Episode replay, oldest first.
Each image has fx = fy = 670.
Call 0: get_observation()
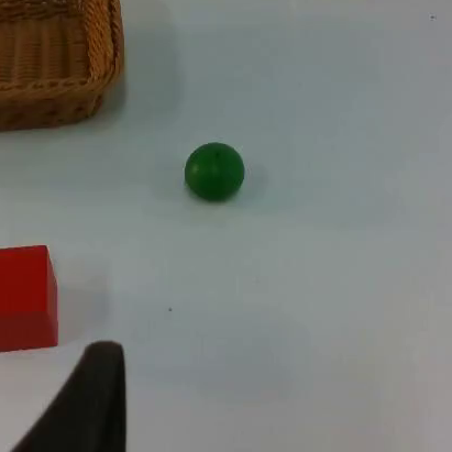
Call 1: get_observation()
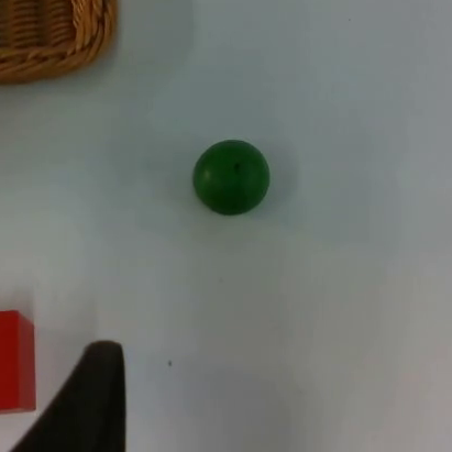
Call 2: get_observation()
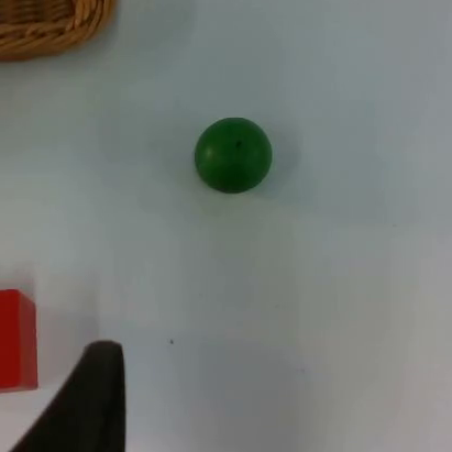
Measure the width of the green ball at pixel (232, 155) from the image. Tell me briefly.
Somewhere near 44 millimetres.
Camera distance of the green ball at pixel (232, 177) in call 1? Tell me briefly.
Estimated at 378 millimetres.
